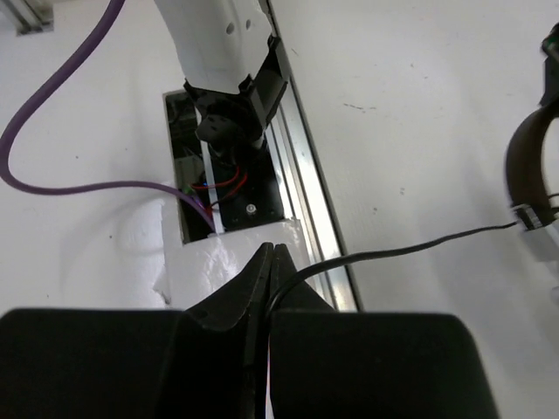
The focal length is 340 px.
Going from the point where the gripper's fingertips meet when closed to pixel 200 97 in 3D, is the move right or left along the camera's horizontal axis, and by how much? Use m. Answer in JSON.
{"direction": "left", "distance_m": 0.066}

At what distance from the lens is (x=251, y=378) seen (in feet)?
0.193

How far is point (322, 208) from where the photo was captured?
1.285ft

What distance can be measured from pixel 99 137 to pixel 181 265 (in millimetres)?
198

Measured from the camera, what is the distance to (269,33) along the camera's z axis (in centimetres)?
27.0

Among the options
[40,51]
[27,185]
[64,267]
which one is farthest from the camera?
[40,51]

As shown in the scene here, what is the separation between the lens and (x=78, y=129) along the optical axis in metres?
0.422

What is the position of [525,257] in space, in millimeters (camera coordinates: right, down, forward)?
(261, 55, 371)

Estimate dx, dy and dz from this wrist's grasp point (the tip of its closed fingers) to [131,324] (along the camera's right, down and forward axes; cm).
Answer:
(-0.9, -0.8, -11.6)

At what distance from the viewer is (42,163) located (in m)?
0.405

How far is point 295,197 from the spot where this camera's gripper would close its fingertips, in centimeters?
25.0

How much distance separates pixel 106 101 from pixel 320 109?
276mm

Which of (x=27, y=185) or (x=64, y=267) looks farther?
(x=27, y=185)

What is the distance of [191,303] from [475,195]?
339 mm

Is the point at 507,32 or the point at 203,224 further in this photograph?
the point at 507,32

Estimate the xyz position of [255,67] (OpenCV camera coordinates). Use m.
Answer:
(-0.025, -0.110, 0.269)

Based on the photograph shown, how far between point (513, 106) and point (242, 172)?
36.0 cm

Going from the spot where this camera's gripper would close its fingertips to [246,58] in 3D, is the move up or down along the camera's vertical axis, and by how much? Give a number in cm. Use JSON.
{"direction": "up", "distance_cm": 12.9}

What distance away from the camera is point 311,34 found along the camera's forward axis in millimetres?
484

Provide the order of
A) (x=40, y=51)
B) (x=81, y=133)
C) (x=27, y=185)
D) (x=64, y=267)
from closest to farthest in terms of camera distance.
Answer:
1. (x=64, y=267)
2. (x=27, y=185)
3. (x=81, y=133)
4. (x=40, y=51)

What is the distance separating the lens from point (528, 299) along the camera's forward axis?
1.165 ft

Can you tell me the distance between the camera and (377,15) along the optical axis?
497 millimetres

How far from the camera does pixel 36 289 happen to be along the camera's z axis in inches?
13.98

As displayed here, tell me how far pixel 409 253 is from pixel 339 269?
79mm

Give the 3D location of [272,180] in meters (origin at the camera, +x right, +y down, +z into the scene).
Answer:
(-0.017, -0.031, 0.398)

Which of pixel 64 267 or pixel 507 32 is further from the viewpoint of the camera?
pixel 507 32

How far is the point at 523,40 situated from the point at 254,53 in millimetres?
439
